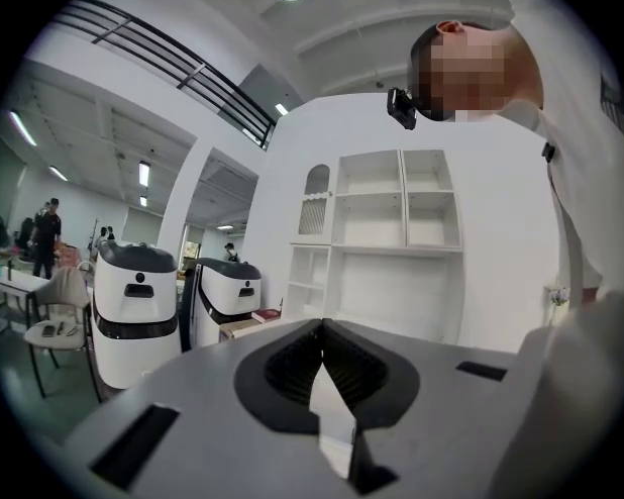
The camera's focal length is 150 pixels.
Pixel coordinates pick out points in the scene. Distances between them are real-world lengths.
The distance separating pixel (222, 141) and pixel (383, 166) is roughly 1918mm.
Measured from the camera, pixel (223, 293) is 1062mm away.
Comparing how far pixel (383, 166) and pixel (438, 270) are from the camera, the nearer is pixel (438, 270).
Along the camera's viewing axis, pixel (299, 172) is 1603mm out.
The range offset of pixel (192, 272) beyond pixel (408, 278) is 284mm.
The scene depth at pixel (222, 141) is 1546mm.
